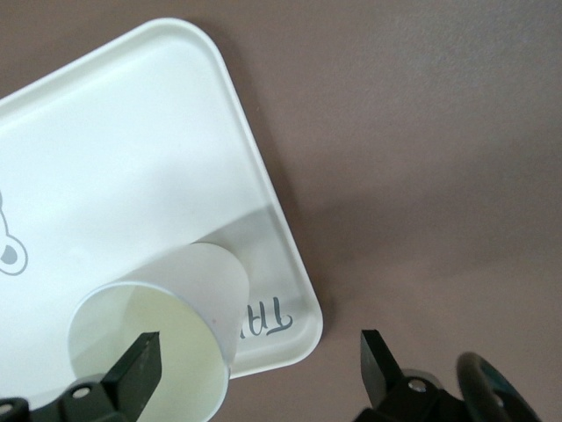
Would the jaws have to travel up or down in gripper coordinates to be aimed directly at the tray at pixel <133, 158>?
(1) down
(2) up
2
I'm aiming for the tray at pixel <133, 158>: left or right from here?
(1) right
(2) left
2
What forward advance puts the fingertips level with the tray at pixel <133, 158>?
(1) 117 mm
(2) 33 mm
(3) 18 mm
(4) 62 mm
4
